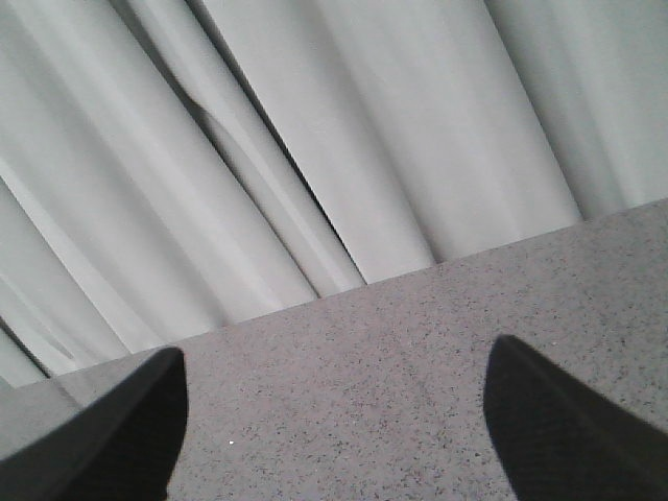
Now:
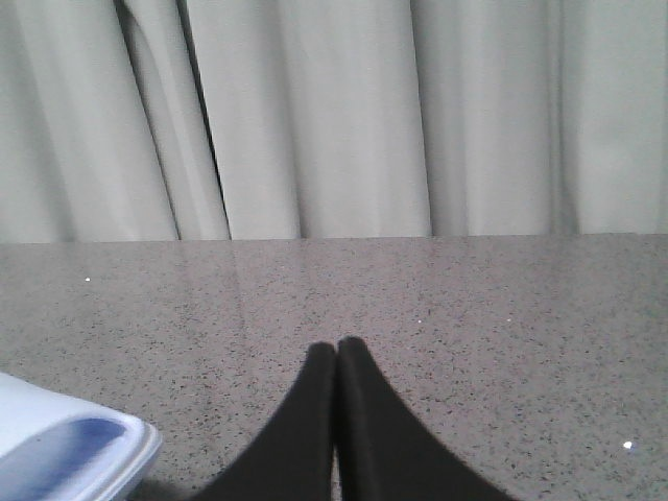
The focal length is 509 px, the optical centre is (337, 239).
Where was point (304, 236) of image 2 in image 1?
[438, 261]
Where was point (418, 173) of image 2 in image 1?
[545, 160]
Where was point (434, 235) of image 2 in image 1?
[586, 219]
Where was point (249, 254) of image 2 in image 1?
[391, 299]
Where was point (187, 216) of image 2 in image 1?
[317, 274]
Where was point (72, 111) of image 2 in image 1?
[184, 213]
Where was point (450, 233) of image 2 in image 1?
[605, 212]
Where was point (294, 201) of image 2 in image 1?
[417, 229]
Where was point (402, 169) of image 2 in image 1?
[525, 163]
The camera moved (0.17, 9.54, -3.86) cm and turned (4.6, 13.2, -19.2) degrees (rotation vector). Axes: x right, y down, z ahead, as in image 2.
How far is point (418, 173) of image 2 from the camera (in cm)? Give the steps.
Match in image 1: (545, 160)
Lens distortion: small
Corrected for the turn = (545, 160) rotated by (-4.6, -13.2, 19.2) degrees = (426, 253)
Parallax in y = 253 − 173 = 80 px
Pixels from centre = 253 − 239 = 14 px
Depth = (focal length × move down − pixels from centre × move ahead) / parallax = (509 × 9.54 − 14 × (-3.86)) / 80 = (4855.86 − (-54.04)) / 80 = 4909.9 / 80 = 61.4 cm
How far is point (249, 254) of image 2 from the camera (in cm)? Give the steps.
Match in image 1: (391, 299)
Lens distortion: small
Corrected for the turn = (391, 299) rotated by (-4.6, -13.2, 19.2) degrees = (245, 336)
Parallax in y = 336 − 254 = 82 px
Pixels from centre = 336 − 239 = 97 px
Depth = (focal length × move down − pixels from centre × move ahead) / parallax = (509 × 9.54 − 97 × (-3.86)) / 82 = (4855.86 − (-374.42)) / 82 = 5230.28 / 82 = 63.8 cm
